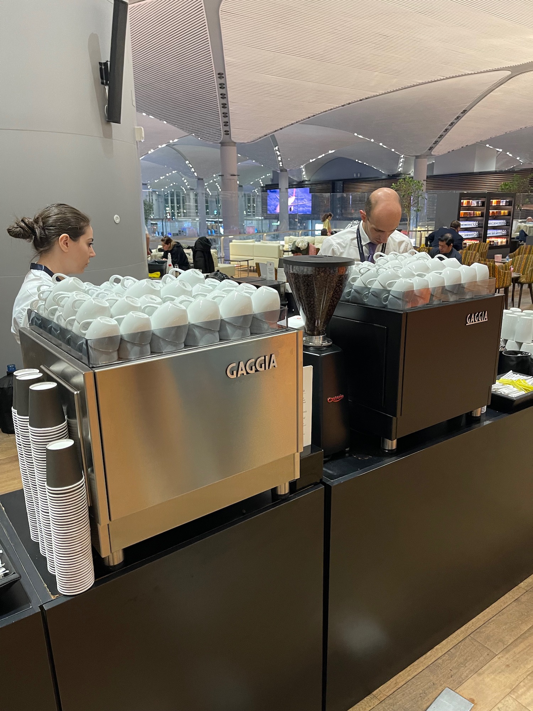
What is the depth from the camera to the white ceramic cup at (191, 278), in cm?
126.9
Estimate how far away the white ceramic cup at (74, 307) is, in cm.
102.2
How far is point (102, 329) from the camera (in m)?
0.858
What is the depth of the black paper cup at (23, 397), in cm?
93.8
